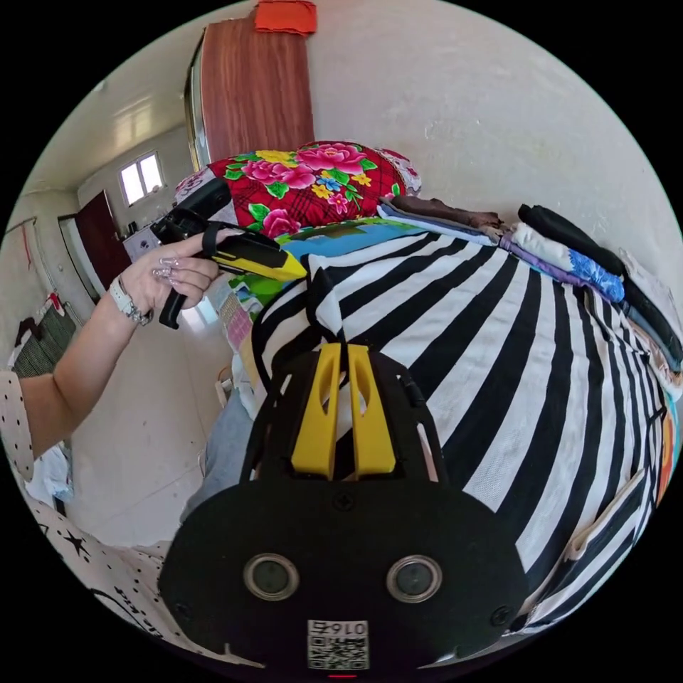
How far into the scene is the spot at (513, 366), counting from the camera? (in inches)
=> 8.3 inches.
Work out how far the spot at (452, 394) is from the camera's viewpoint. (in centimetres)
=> 19.9 centimetres.
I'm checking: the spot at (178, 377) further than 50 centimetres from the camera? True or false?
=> True.
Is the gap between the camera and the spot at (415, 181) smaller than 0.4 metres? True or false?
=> False.
